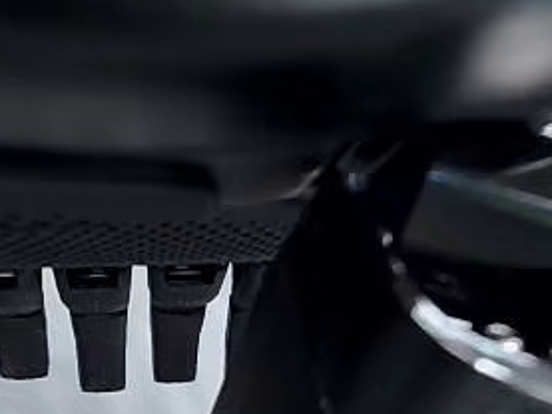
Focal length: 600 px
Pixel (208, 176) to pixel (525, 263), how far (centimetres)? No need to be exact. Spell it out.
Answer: three centimetres
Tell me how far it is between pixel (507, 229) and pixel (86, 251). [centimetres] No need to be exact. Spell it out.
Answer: five centimetres
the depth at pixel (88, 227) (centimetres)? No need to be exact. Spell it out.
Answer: seven centimetres
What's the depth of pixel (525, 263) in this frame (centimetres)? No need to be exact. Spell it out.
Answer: six centimetres
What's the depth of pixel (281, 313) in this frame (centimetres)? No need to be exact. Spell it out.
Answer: seven centimetres
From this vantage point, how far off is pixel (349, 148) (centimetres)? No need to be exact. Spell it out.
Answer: six centimetres
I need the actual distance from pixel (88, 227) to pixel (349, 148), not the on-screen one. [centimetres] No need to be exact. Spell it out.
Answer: three centimetres
